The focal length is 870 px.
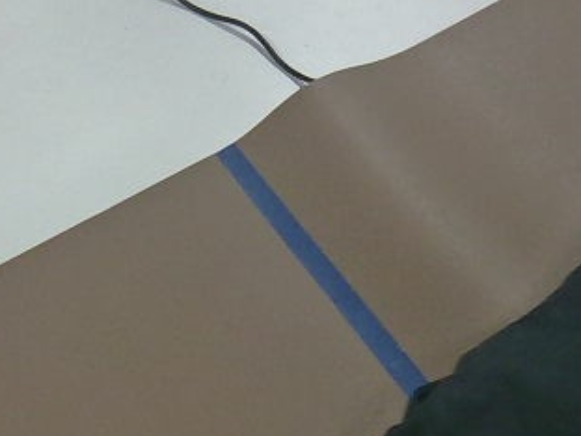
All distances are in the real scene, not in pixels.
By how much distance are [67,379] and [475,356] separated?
0.158 meters

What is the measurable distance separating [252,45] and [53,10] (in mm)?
148

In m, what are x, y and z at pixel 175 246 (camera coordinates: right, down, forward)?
(-0.048, 0.012, 0.367)

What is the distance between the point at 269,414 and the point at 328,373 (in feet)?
0.092

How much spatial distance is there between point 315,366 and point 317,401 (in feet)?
0.049

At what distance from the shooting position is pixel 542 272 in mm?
349

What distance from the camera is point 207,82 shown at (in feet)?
1.873

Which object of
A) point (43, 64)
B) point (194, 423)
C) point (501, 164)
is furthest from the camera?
point (43, 64)

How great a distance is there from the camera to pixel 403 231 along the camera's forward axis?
364 mm

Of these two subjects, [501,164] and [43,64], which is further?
[43,64]

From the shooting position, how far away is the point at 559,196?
1.212 ft

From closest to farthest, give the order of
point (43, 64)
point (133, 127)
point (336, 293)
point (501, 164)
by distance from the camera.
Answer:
point (336, 293) < point (501, 164) < point (133, 127) < point (43, 64)

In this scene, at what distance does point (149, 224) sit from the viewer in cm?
37.4

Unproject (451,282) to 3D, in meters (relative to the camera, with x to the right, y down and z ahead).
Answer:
(0.065, 0.026, 0.348)

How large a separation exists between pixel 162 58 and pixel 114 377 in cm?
30.3

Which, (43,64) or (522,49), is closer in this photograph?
(522,49)

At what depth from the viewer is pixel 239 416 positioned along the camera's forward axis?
32.0cm

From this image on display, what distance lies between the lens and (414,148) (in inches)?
15.31

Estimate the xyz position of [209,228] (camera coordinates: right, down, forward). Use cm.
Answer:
(-3.5, 0.5, 37.1)

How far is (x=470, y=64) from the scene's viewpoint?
1.364 feet

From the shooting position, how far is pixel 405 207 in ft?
1.216

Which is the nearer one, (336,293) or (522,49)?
(336,293)

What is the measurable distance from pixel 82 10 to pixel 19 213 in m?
0.176
